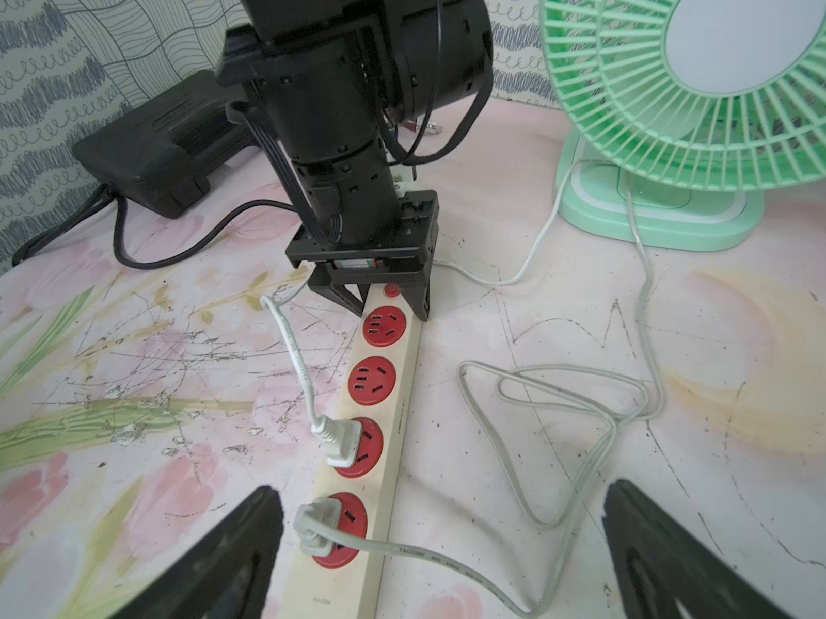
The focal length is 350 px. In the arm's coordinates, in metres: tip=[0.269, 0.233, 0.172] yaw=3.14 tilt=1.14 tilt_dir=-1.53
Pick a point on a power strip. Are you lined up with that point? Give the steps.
Power strip: pixel (324, 591)
Where the gripper would land if lowered vertically: (465, 558)
Error right in the picture ≈ -0.078 m
Error up in the picture ≈ -0.017 m
Picture right, in the arm's axes = (cos(yaw), sin(yaw)) = (cos(3.14), sin(3.14)) = (-1.000, 0.002)
Picture up, in the arm's axes = (-sin(yaw), cos(yaw)) = (-0.002, -1.000)
Move = error right × picture right + error up × picture up = -0.078 × (-1.000, 0.002) + (-0.017) × (-0.002, -1.000) = (0.078, 0.017) m
Goal = tip + move = (0.269, 0.233) + (0.078, 0.017) = (0.347, 0.250) m
Distance to move = √(0.078² + 0.017²) = 0.080 m
Lined up (within 0.02 m)? 0.080 ≥ 0.02, so no
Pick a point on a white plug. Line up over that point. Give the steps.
White plug: pixel (321, 510)
Where the gripper would land if lowered vertically: (465, 558)
Error right in the picture ≈ -0.078 m
Error up in the picture ≈ 0.017 m
Picture right, in the arm's axes = (cos(yaw), sin(yaw)) = (cos(3.14), sin(3.14)) = (-1.000, 0.002)
Picture up, in the arm's axes = (-sin(yaw), cos(yaw)) = (-0.002, -1.000)
Move = error right × picture right + error up × picture up = -0.078 × (-1.000, 0.002) + 0.017 × (-0.002, -1.000) = (0.078, -0.017) m
Goal = tip + move = (0.269, 0.233) + (0.078, -0.017) = (0.347, 0.216) m
Distance to move = √(0.078² + (-0.017)²) = 0.080 m
Lined up before the move (within 0.02 m)? 0.080 ≥ 0.02, so no
